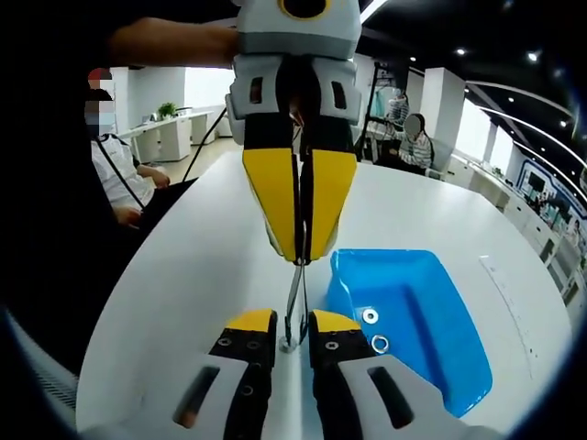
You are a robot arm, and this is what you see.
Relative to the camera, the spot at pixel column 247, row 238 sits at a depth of 24.4 centimetres.
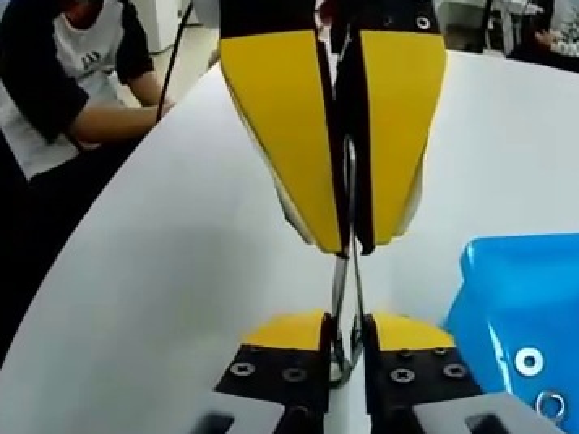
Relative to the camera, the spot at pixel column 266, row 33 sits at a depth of 6.4 centimetres.
